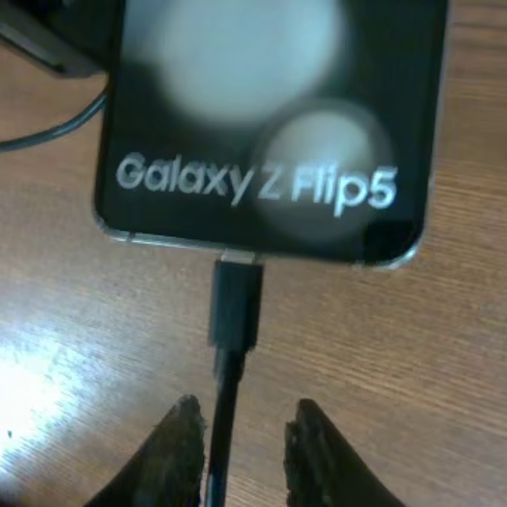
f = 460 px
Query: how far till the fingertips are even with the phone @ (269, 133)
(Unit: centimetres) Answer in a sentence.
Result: To be level with the phone @ (269, 133), the gripper must still advance 2.2 cm.
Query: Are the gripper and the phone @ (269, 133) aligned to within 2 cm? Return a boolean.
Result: False
